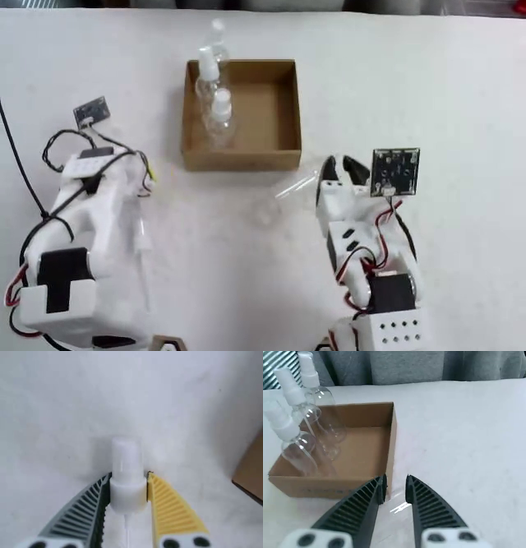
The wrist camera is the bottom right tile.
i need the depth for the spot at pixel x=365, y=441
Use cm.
33.7 cm
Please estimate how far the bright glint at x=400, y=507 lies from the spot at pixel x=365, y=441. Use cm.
13.9 cm
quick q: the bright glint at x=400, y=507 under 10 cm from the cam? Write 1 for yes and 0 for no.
0
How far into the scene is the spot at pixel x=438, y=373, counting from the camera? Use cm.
42.4 cm
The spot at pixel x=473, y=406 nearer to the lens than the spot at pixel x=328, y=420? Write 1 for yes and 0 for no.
0
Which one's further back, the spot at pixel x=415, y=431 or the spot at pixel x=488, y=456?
the spot at pixel x=415, y=431
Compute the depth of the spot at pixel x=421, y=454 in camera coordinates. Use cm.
30.4 cm
